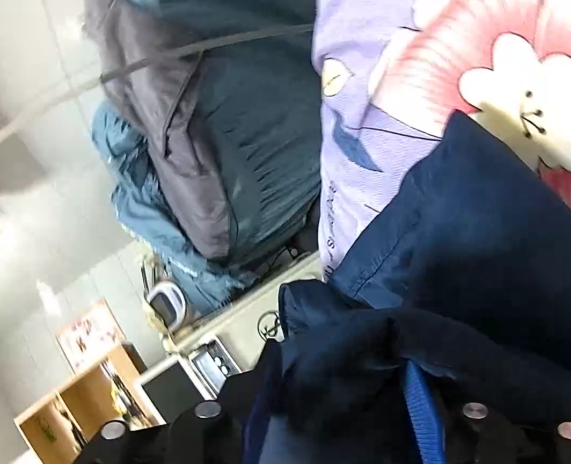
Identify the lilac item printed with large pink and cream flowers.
floral fabric, like bedding
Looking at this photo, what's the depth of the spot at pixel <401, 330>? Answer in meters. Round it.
0.10
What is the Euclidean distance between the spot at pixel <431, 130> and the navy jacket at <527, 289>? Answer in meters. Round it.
0.09
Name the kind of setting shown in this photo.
a cluttered room, likely a bedroom
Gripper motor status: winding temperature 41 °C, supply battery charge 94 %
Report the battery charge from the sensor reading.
94 %
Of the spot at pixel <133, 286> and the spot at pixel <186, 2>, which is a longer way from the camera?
spot at pixel <133, 286>
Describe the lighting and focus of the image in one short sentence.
The scene is fairly well lit, but the image is slightly soft, with a bright glare on the pale wall.
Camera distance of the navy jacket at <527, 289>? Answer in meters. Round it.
0.10
